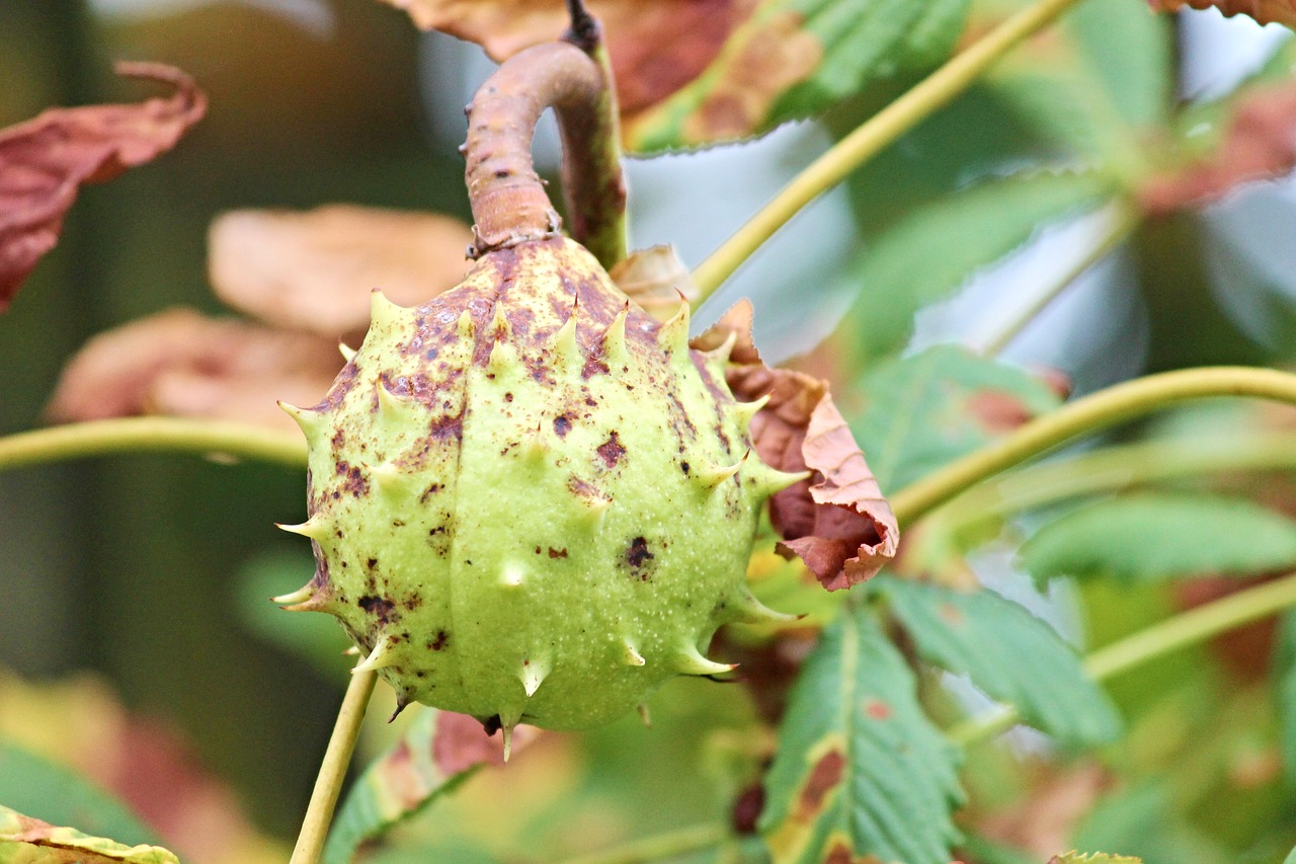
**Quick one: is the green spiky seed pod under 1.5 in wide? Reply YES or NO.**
NO

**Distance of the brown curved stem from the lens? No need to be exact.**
Around 8 in

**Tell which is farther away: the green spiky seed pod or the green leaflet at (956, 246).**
The green leaflet

